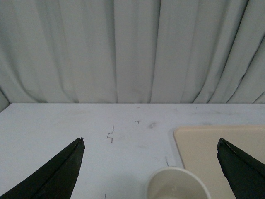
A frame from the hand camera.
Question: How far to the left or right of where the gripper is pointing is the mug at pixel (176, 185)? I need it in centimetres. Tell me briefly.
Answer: Estimate: 7.0 centimeters right.

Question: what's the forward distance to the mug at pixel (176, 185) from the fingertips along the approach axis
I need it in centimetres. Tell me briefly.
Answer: Close to 10.3 centimeters.

